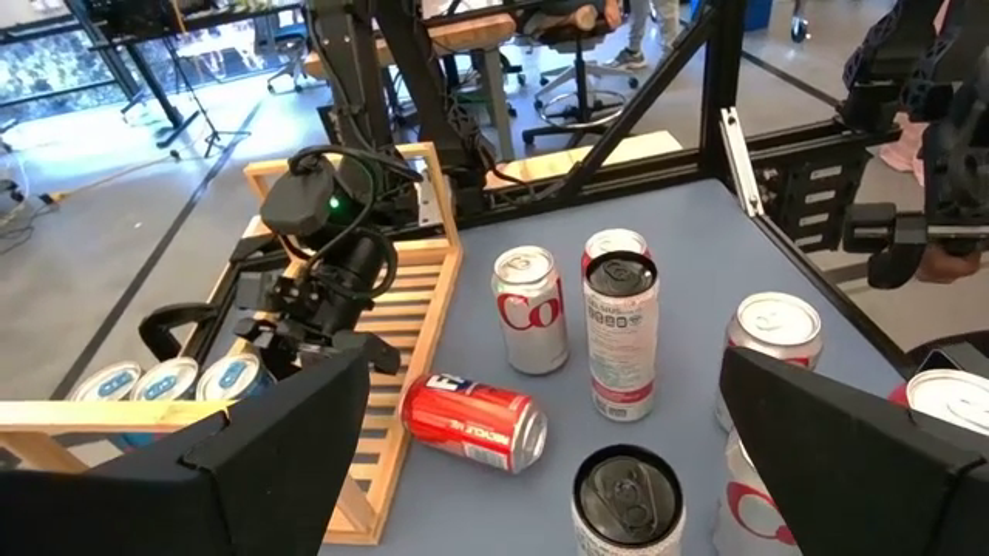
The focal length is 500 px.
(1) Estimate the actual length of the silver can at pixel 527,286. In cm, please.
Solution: About 12.8 cm
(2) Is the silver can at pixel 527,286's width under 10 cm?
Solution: Yes
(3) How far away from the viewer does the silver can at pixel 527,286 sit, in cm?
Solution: About 43.8 cm
